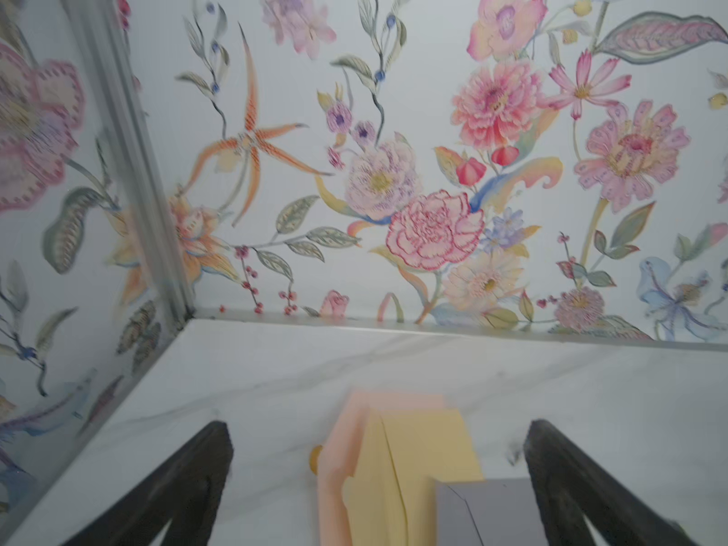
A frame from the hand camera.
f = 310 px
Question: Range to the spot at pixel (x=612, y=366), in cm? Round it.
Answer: Estimated at 47cm.

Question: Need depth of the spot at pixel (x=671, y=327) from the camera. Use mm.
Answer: Depth: 547mm.

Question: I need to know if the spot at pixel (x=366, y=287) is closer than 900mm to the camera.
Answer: yes

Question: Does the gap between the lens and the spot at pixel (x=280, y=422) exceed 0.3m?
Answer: yes

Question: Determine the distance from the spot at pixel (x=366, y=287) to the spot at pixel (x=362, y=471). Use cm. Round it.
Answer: approx 28cm

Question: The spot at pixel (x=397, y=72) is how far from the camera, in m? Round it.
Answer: Around 0.39m.

